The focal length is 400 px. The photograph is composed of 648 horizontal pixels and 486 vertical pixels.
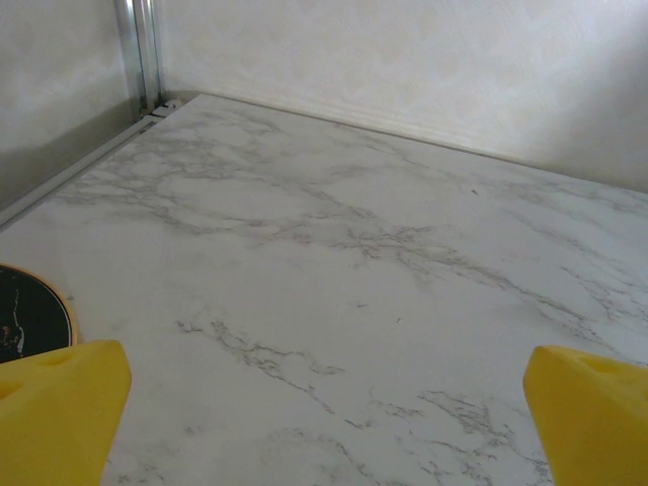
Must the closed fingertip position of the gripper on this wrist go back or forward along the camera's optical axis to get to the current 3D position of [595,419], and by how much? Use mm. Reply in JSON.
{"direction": "back", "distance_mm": 25}

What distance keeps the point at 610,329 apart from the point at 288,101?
39.3 centimetres

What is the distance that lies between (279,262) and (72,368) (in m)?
0.202

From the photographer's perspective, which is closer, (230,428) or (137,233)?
(230,428)

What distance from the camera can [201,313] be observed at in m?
0.233

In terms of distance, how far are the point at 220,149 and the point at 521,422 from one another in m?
0.331

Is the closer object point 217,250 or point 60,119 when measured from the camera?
point 217,250

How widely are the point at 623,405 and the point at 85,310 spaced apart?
0.243 metres

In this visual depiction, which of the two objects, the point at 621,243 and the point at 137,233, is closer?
the point at 137,233

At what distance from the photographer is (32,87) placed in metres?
0.355

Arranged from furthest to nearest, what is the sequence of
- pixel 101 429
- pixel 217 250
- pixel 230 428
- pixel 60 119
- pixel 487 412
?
pixel 60 119, pixel 217 250, pixel 487 412, pixel 230 428, pixel 101 429

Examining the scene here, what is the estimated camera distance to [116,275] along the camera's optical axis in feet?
0.808

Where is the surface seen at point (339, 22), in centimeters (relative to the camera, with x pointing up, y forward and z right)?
(23.1, 41.6, 1.8)

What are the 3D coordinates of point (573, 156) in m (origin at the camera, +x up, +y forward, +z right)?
(0.097, 0.447, 0.286)

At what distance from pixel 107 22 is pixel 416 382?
1.523ft

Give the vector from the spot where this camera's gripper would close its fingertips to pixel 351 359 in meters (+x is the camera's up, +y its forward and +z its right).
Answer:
(-0.037, 0.128, 0.015)

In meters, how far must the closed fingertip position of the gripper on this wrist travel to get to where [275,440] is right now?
0.110

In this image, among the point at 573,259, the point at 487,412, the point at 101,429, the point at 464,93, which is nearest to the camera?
the point at 101,429

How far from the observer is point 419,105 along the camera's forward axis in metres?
0.450

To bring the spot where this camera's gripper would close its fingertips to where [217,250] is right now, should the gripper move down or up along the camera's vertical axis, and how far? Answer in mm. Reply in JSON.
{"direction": "up", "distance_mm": 23}

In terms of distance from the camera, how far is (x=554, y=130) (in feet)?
1.425

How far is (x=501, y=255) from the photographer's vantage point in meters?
0.318

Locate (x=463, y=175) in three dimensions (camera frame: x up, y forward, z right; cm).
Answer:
(6.9, 41.7, 14.8)

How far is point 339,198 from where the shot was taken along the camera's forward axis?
1.143 feet

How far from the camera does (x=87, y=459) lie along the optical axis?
80 mm

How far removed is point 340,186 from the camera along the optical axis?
36.5 cm

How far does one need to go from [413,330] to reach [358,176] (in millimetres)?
182
